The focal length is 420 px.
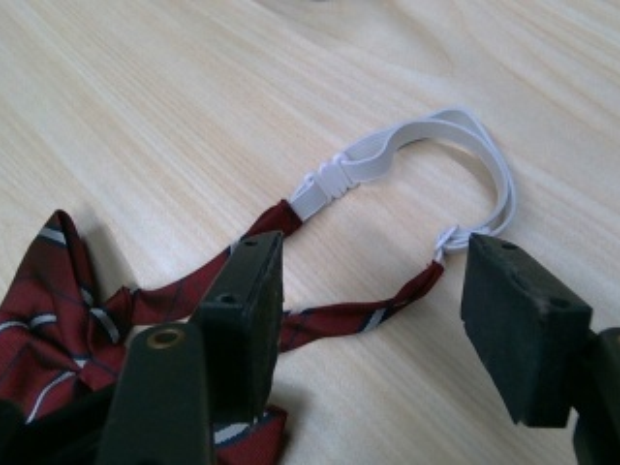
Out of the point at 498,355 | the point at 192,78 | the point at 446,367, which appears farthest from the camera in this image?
the point at 192,78

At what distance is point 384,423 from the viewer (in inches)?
5.33

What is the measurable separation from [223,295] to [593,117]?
5.60 inches

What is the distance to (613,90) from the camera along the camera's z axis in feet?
0.466

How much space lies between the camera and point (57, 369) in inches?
6.06

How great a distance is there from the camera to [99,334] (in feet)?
0.495

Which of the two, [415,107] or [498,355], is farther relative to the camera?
[415,107]

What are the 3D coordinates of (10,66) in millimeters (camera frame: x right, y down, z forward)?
(-147, -82, 214)

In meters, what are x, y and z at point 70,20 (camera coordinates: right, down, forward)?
(-0.117, -0.104, 0.212)

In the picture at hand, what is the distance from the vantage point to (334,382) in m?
0.142

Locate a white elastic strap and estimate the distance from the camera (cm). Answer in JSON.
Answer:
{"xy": [427, 136], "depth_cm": 15.3}

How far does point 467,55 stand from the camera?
15.8 cm

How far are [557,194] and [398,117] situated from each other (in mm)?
63

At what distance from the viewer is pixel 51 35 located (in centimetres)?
21.2

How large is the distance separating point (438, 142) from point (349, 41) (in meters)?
0.058

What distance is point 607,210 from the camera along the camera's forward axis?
5.27 inches

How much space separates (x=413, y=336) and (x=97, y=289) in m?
0.124

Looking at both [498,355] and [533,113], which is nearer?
[498,355]
